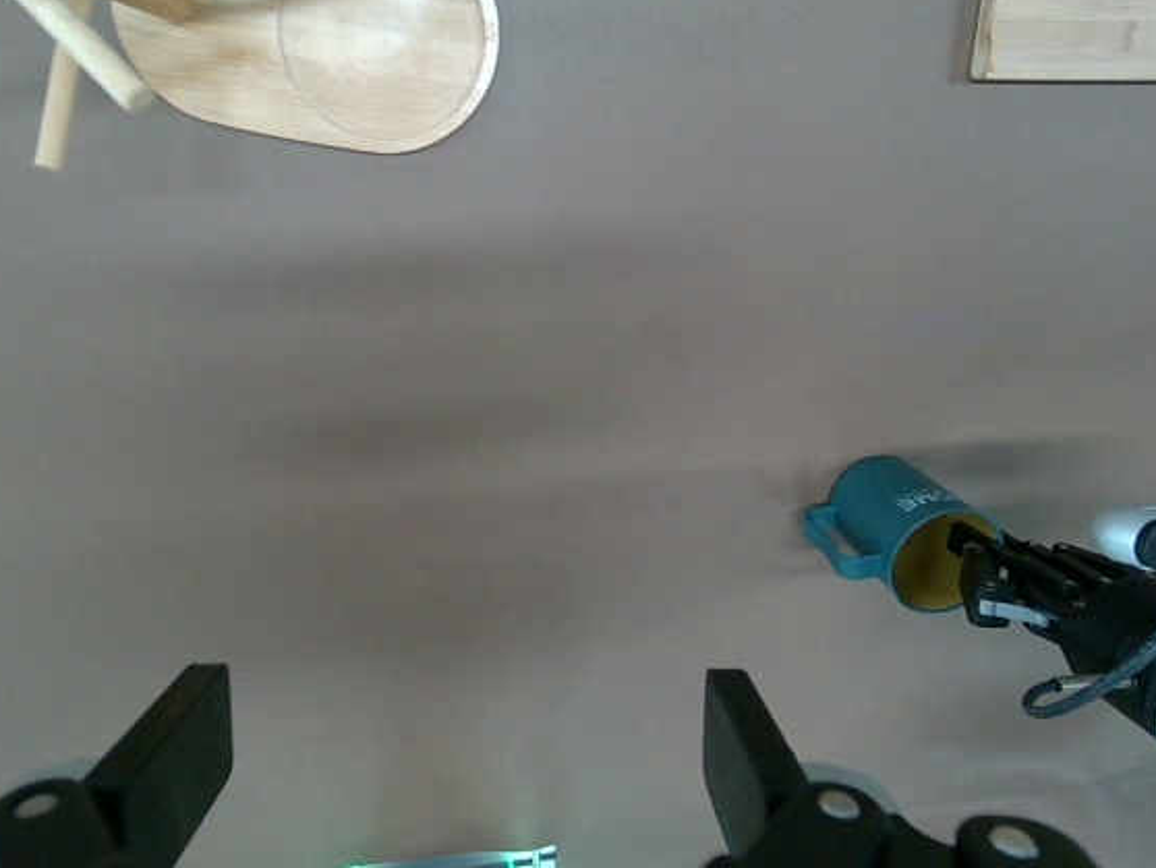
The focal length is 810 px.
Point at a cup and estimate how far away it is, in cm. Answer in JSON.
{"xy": [900, 533], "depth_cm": 52.6}
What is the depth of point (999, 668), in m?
0.684
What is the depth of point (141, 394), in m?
0.524
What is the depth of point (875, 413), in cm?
59.3
